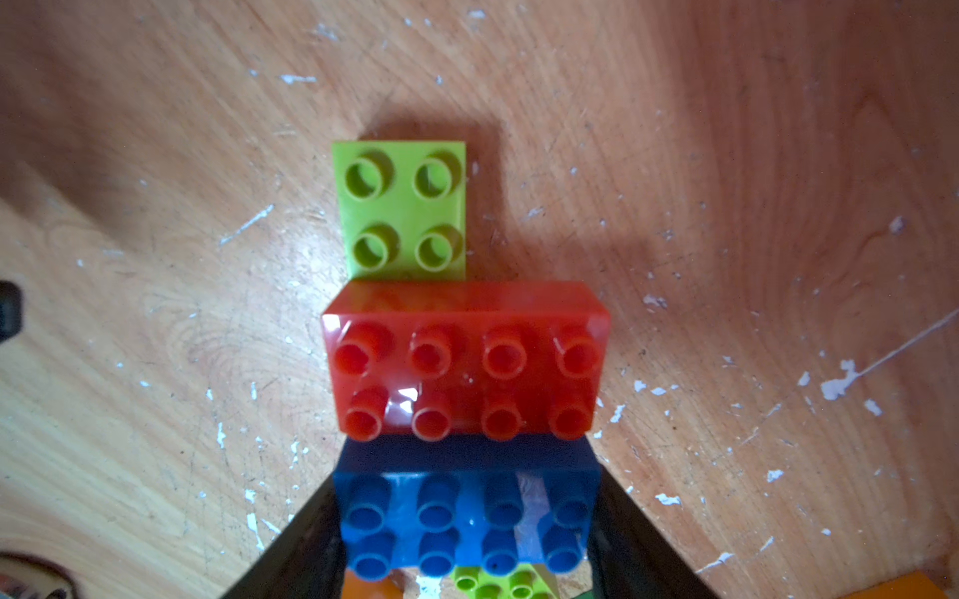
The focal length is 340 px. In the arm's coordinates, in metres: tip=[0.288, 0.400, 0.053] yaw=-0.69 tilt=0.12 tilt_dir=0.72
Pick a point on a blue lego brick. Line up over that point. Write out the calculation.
Blue lego brick: at (464, 500)
Spot straight below the gripper: (470, 400)
Error right in the picture ≈ -0.002 m
Error up in the picture ≈ 0.010 m, after correcting for the viewing angle (in raw pixels, the point is below the landing spot)
Picture right, in the arm's axes = (cos(yaw), sin(yaw)) = (cos(-0.69), sin(-0.69)) = (0.771, -0.637)
Picture up, in the arm's axes = (-sin(yaw), cos(yaw)) = (0.637, 0.771)
Move = error right * picture right + error up * picture up = -0.002 * (0.771, -0.637) + 0.010 * (0.637, 0.771) = (0.005, 0.009) m
Target = tip + move = (0.288, 0.400) + (0.005, 0.009) = (0.293, 0.409) m
Distance to move = sqrt(0.005^2 + 0.009^2) = 0.010 m
Lined up already (within 0.02 m)? 0.010 < 0.02, so yes
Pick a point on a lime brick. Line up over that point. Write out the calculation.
Lime brick: at (401, 181)
Spot straight below the gripper: (470, 400)
Error right in the picture ≈ -0.017 m
Error up in the picture ≈ 0.075 m
Picture right, in the arm's axes = (cos(yaw), sin(yaw)) = (cos(-0.69), sin(-0.69)) = (0.771, -0.637)
Picture up, in the arm's axes = (-sin(yaw), cos(yaw)) = (0.637, 0.771)
Move = error right * picture right + error up * picture up = -0.017 * (0.771, -0.637) + 0.075 * (0.637, 0.771) = (0.035, 0.069) m
Target = tip + move = (0.288, 0.400) + (0.035, 0.069) = (0.323, 0.469) m
Distance to move = sqrt(0.035^2 + 0.069^2) = 0.077 m
Lined up already (within 0.02 m)? 0.077 >= 0.02, so no
